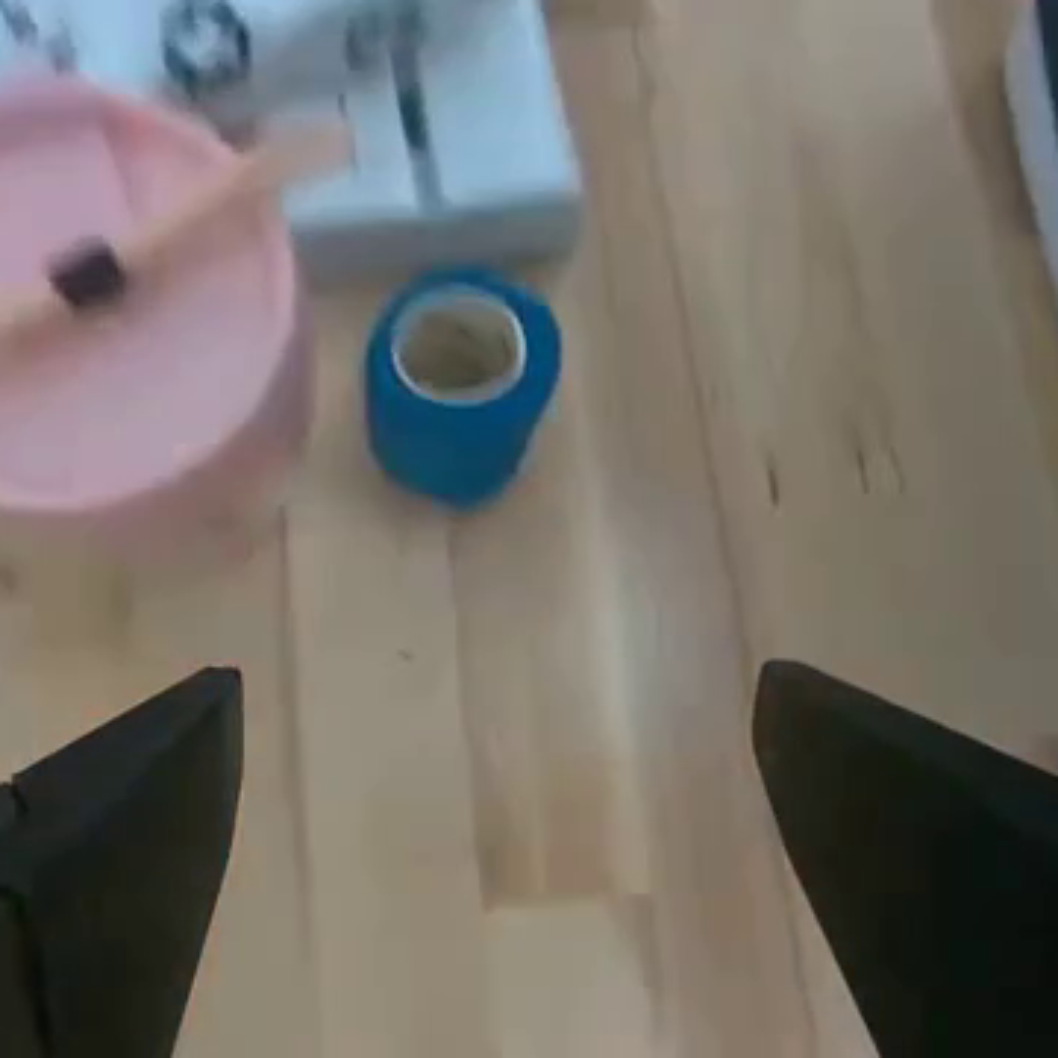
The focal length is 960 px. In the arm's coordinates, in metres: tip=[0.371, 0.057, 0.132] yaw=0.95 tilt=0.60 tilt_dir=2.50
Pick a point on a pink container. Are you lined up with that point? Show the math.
Pink container: at (130, 427)
Spot straight below the gripper: (444, 739)
Error right in the picture ≈ -0.061 m
Error up in the picture ≈ 0.052 m
Picture right, in the arm's axes = (cos(yaw), sin(yaw)) = (cos(0.95), sin(0.95)) = (0.582, 0.813)
Picture up, in the arm's axes = (-sin(yaw), cos(yaw)) = (-0.813, 0.582)
Move = error right * picture right + error up * picture up = -0.061 * (0.582, 0.813) + 0.052 * (-0.813, 0.582) = (-0.078, -0.019) m
Goal = tip + move = (0.371, 0.057) + (-0.078, -0.019) = (0.293, 0.038) m
Length of the move = sqrt((-0.078)^2 + (-0.019)^2) = 0.080 m
Lined up (within 0.02 m)? 0.080 >= 0.02, so no
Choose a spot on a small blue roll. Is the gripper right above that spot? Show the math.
Small blue roll: at (462, 342)
Spot straight below the gripper: (444, 739)
Error right in the picture ≈ 0.003 m
Error up in the picture ≈ 0.089 m
Picture right, in the arm's axes = (cos(yaw), sin(yaw)) = (cos(0.95), sin(0.95)) = (0.582, 0.813)
Picture up, in the arm's axes = (-sin(yaw), cos(yaw)) = (-0.813, 0.582)
Move = error right * picture right + error up * picture up = 0.003 * (0.582, 0.813) + 0.089 * (-0.813, 0.582) = (-0.071, 0.054) m
Goal = tip + move = (0.371, 0.057) + (-0.071, 0.054) = (0.300, 0.111) m
Length of the move = sqrt((-0.071)^2 + 0.054^2) = 0.089 m
Lined up (within 0.02 m)? 0.089 >= 0.02, so no
